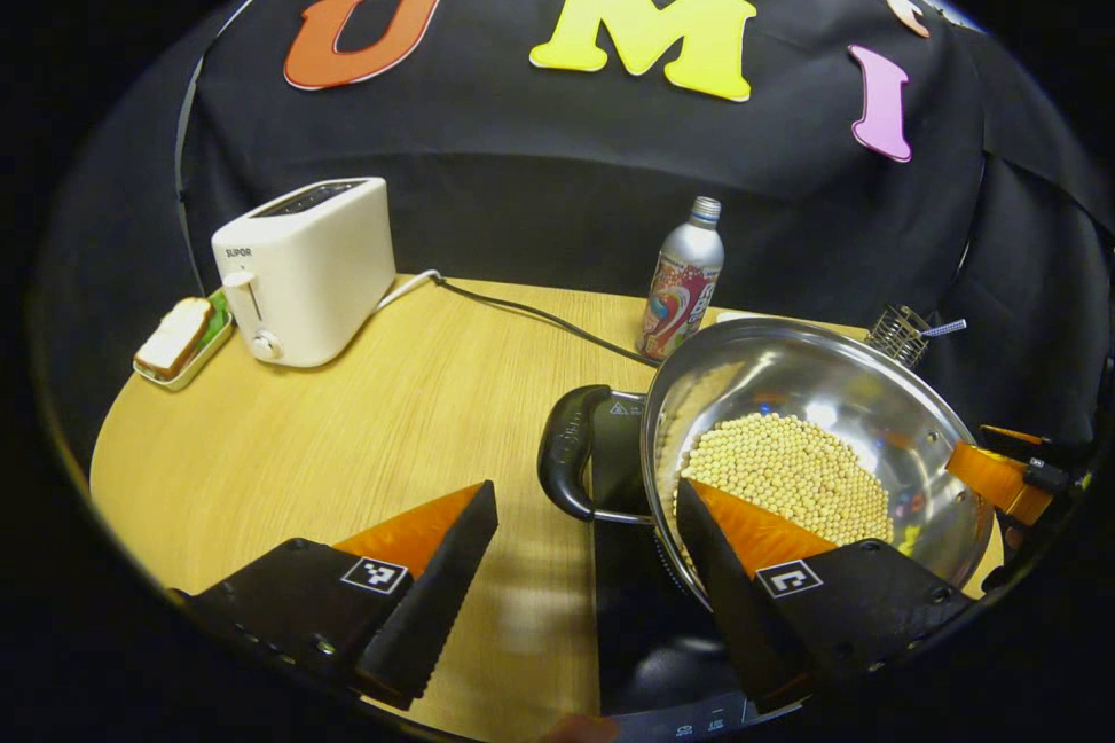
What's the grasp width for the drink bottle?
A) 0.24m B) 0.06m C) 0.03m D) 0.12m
B) 0.06m
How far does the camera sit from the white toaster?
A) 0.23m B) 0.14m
A) 0.23m
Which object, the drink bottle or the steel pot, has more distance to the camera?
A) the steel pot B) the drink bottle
B) the drink bottle
